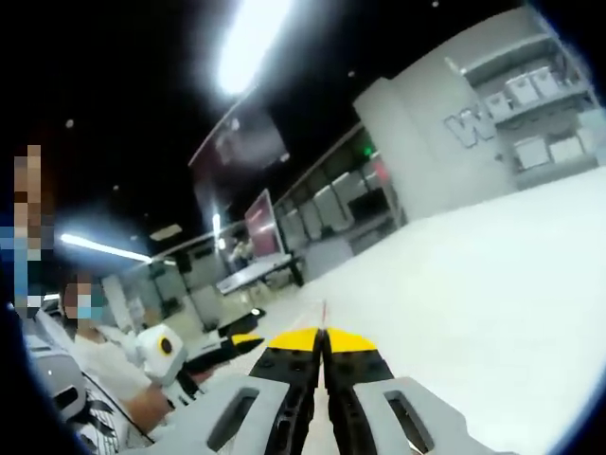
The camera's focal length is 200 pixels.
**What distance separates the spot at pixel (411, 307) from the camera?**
approximately 304 mm

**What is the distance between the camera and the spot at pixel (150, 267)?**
approximately 3396 mm

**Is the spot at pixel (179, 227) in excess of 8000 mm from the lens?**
no

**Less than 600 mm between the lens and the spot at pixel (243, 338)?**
yes

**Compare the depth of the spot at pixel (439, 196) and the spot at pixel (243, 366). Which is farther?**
the spot at pixel (439, 196)

